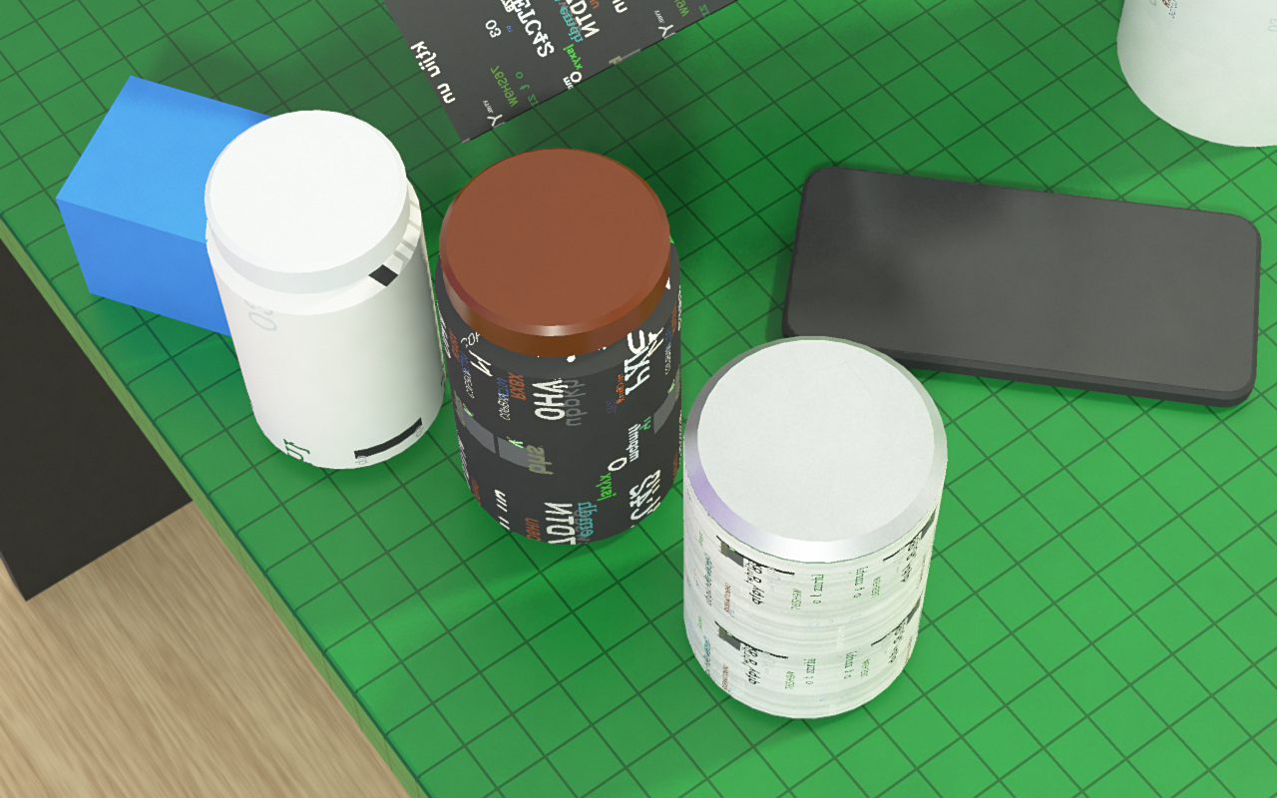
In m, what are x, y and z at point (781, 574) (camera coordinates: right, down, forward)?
(0.040, 0.048, 0.685)

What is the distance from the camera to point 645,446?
0.763 metres

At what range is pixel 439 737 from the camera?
0.766 meters

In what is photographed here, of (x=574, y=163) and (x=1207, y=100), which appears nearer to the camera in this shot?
(x=574, y=163)

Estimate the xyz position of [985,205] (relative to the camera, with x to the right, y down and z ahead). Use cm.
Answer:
(12.0, -6.7, 86.0)

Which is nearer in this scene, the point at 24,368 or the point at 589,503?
the point at 589,503

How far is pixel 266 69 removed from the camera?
90.8cm

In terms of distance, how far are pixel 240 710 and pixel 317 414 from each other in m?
0.952

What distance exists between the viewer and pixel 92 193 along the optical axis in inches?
31.95

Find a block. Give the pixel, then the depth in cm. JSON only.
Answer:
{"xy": [152, 200], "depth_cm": 80.9}

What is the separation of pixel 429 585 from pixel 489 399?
89mm

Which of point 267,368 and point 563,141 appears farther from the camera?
point 563,141

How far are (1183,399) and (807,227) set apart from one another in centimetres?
14.0

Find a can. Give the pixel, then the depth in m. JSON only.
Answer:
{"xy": [809, 524], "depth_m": 0.678}

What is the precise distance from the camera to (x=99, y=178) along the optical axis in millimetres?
815

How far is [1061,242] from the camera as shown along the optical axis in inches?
33.50

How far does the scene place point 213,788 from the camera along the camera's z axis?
1.666m

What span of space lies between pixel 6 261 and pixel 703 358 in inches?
29.50

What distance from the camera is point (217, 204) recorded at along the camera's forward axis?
0.731 m
